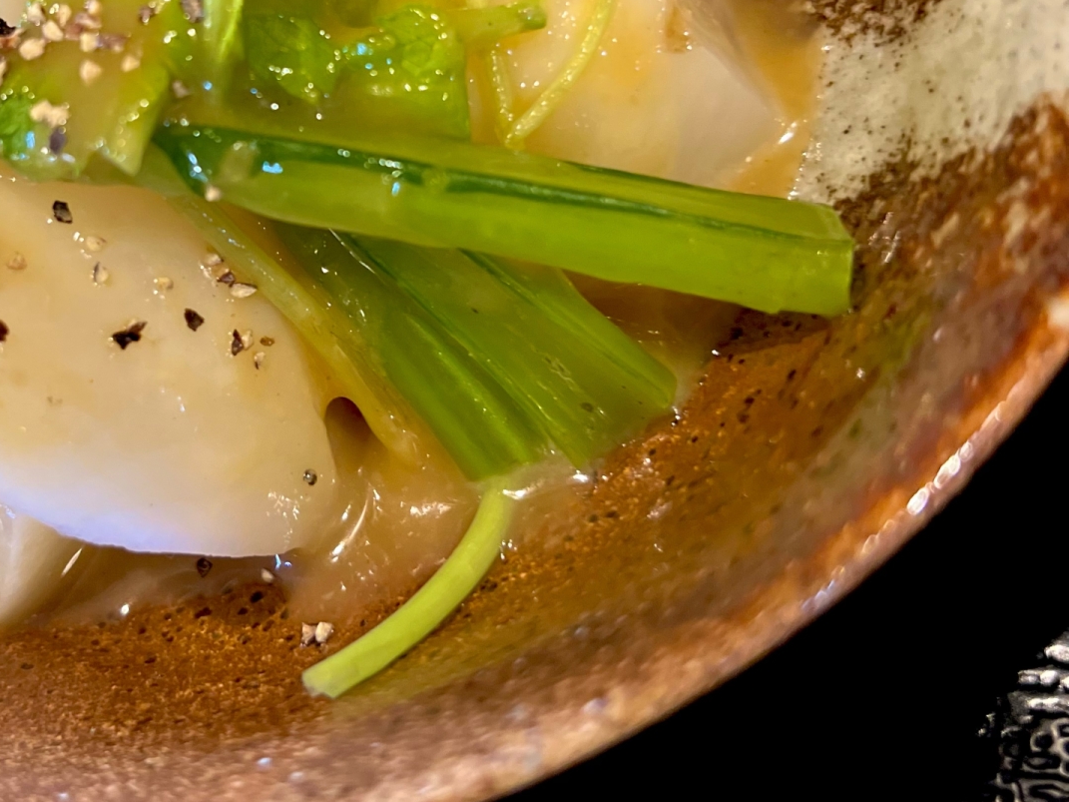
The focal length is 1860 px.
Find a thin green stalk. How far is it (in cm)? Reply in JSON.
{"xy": [528, 211], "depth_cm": 14.2}
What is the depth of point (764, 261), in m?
0.143
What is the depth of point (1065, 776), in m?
0.142
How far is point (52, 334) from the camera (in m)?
0.149
